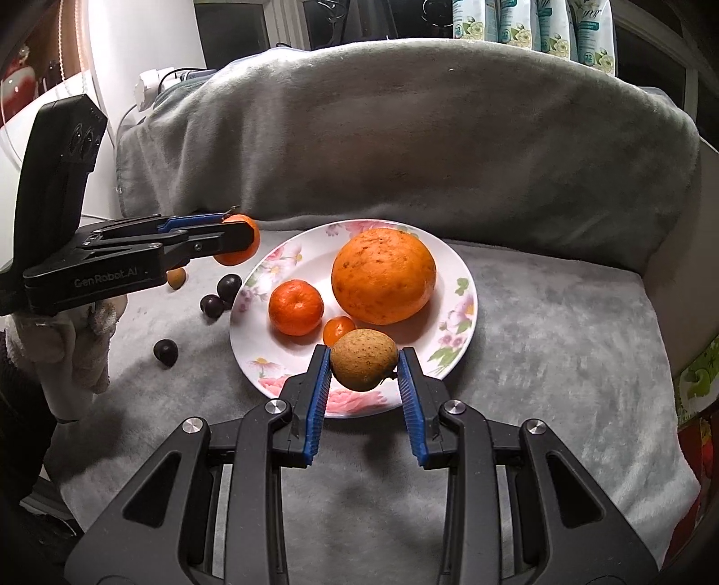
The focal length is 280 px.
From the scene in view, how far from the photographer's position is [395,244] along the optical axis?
0.574 feet

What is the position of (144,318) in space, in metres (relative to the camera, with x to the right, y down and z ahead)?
(-0.250, 0.040, 0.245)

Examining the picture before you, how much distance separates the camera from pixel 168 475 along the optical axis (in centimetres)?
4.6

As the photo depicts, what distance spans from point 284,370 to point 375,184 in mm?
188

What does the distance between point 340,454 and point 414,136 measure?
242 millimetres

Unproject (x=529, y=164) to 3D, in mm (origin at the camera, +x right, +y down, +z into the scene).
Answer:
(142, -101, 187)

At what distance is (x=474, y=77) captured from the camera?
0.155 m

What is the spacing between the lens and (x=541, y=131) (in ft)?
0.532

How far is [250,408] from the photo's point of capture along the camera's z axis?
0.167m

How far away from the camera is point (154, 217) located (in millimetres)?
171

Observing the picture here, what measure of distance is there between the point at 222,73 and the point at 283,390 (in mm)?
345

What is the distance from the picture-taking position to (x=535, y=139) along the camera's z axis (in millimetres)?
169

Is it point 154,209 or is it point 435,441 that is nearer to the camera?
point 435,441

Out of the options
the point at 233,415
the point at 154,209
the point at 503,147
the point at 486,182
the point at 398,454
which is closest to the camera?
the point at 398,454

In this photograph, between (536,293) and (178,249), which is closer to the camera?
(178,249)

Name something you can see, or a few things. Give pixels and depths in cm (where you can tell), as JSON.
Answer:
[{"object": "grey blanket", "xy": [562, 360], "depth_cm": 15.7}, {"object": "small orange fruit", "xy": [339, 328]}, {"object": "white wall", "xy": [134, 40]}, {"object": "floral plate", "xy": [459, 315], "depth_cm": 17.4}, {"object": "mandarin", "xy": [295, 307], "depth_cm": 18.8}, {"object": "brown fruit", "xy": [365, 360], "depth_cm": 10.7}]

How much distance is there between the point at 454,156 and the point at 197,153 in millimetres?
291

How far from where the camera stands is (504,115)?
16.7cm
